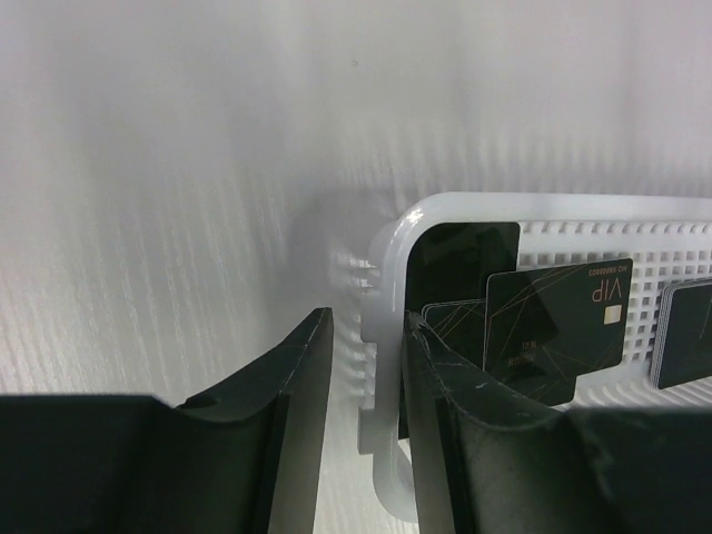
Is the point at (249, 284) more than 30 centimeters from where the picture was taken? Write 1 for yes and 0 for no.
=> 0
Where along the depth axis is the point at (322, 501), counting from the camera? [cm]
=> The depth is 17.2 centimeters.
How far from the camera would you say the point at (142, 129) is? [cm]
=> Looks like 12.9 centimeters.
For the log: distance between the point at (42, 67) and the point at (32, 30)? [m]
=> Roughly 0.009 meters in a straight line.
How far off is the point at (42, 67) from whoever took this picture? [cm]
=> Close to 11.9 centimeters.
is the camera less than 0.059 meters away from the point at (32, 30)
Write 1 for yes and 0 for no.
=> 0
